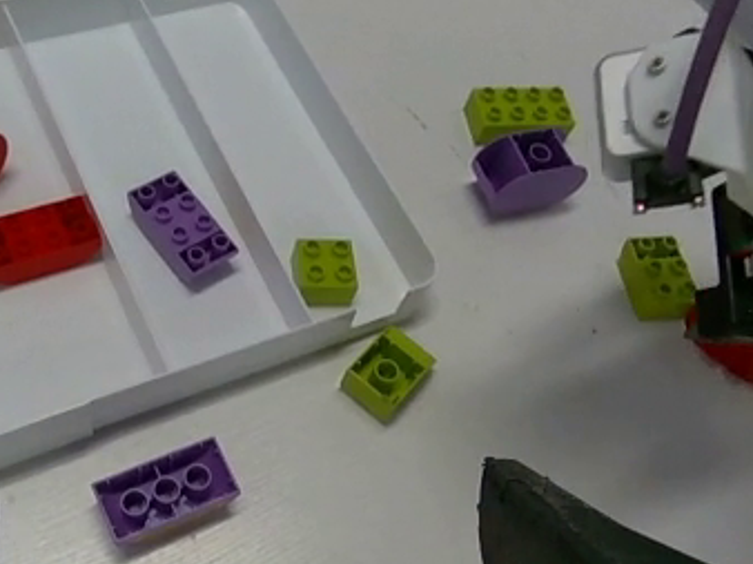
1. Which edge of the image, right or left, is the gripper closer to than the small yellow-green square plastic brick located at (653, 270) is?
Left.
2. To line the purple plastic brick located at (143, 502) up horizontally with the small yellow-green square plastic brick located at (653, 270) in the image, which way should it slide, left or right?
Right.
